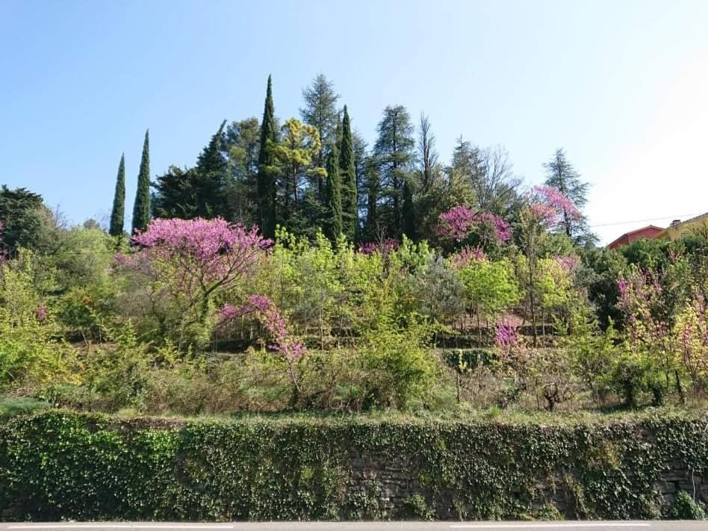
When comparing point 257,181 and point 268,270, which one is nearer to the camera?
point 268,270

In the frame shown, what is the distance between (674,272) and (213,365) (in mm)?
11038

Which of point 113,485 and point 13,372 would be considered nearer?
point 113,485

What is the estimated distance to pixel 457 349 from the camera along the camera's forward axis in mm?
12906

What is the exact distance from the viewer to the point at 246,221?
100 ft

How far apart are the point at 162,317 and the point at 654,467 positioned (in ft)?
43.0

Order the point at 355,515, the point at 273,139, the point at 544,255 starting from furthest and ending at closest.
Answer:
1. the point at 273,139
2. the point at 544,255
3. the point at 355,515

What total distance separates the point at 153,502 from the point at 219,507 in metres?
1.03

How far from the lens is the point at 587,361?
28.9 feet

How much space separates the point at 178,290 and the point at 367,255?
8.15 metres

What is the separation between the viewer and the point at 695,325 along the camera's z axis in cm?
817

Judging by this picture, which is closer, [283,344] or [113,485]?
[113,485]

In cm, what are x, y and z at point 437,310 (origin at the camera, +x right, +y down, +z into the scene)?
(295, 159, 1436)

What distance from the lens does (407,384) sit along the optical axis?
8023 mm

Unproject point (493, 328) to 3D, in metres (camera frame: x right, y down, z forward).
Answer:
(5.28, 2.38, 15.36)

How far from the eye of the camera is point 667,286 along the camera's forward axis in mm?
9312

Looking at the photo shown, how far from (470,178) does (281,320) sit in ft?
85.4

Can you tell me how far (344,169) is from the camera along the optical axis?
3091 centimetres

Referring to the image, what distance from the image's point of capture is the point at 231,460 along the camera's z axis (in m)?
6.30

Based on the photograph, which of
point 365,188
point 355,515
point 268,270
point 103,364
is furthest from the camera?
point 365,188

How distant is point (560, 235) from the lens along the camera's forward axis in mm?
22203

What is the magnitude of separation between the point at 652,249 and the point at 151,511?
2101cm

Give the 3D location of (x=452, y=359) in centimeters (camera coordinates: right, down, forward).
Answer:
(286, 274, 1180)
